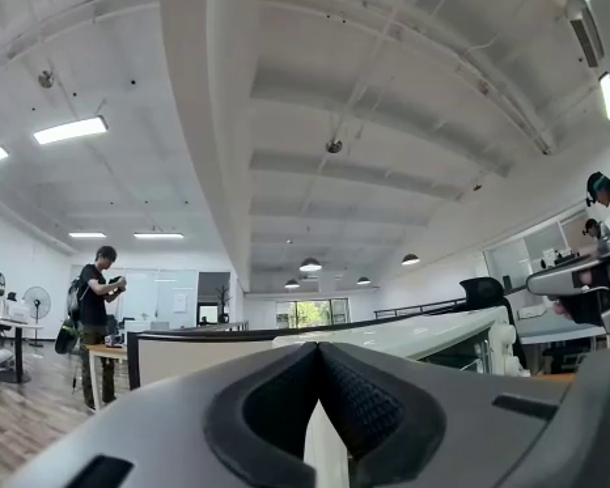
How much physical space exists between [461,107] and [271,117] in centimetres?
292.7

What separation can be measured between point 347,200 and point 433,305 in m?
4.313

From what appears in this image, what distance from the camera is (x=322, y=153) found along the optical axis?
3404 millimetres

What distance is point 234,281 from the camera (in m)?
5.068

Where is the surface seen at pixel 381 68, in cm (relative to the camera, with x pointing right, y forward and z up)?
(89.6, 184.8, 214.9)

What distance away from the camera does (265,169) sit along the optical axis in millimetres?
3454

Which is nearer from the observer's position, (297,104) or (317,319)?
(297,104)

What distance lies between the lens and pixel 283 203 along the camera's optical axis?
4905 millimetres

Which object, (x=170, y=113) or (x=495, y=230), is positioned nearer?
(x=170, y=113)

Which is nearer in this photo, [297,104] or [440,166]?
[297,104]

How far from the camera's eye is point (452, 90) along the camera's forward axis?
1959 mm

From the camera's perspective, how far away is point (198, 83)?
2.589ft

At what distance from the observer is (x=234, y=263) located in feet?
12.604

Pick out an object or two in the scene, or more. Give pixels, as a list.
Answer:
- oven (427, 331)

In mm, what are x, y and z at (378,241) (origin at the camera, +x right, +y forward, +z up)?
(2542, 6531, 95)

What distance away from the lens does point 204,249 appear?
16.739 feet

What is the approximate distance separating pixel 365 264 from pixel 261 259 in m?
3.746

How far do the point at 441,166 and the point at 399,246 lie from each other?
3.519 m
